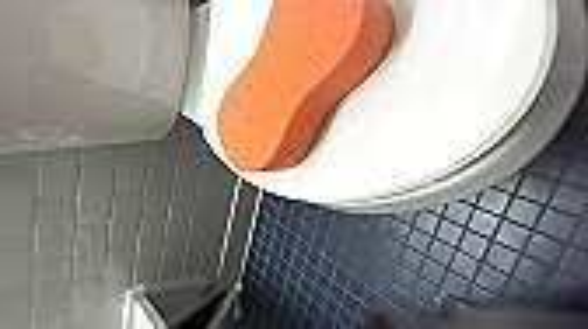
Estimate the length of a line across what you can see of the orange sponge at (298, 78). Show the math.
Physical span ≈ 10.1 cm
Edges: (257, 57), (341, 100)
Span in pixels = √((341 − 257)² + (100 − 57)²) = 94 px
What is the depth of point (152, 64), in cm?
56.0
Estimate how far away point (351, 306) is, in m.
0.85
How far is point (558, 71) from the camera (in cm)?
23.9
